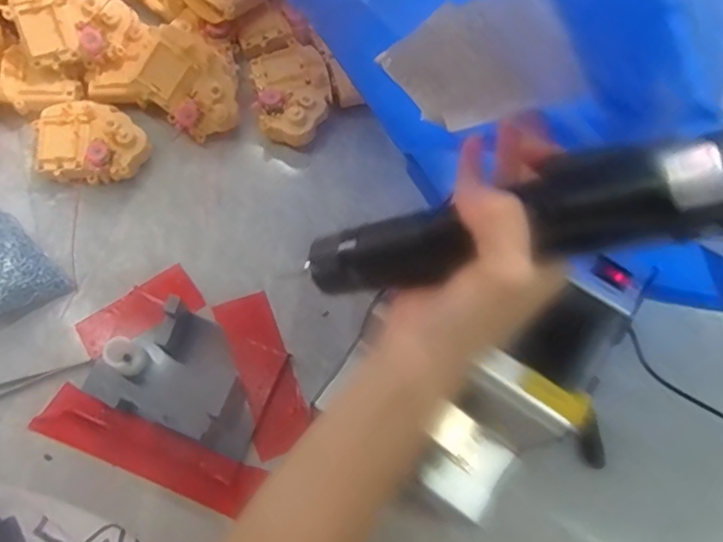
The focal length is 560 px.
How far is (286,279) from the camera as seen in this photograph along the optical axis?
1.559ft

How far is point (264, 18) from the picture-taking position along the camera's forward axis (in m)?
0.54

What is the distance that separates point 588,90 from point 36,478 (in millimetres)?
440

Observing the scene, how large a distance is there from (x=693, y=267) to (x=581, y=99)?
0.14 metres

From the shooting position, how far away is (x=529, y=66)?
0.29 m

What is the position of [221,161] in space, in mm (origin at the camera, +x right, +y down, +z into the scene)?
(-131, -102, 510)

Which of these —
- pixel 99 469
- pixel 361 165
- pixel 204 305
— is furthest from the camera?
pixel 361 165

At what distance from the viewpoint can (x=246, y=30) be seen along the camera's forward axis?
1.760ft

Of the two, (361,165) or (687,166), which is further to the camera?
(361,165)

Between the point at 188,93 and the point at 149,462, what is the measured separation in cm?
31.4

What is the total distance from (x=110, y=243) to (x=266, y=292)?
0.475 feet

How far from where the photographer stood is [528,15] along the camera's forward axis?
270mm

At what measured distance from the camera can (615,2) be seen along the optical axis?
237 millimetres

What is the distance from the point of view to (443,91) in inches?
13.47

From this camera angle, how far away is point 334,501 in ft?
0.92

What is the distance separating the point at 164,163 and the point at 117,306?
14.2cm

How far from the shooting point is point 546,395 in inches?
12.49

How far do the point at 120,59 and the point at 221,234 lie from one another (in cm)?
19.2

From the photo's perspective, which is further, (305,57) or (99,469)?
(305,57)

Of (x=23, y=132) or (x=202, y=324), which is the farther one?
(x=23, y=132)

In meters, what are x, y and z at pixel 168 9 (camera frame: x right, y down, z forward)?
(-0.193, -0.261, 0.541)

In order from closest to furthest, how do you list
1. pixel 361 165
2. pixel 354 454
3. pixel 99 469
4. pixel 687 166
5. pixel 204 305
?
pixel 687 166
pixel 354 454
pixel 99 469
pixel 204 305
pixel 361 165

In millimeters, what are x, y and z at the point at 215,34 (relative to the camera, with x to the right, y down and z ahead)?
(-141, -227, 526)
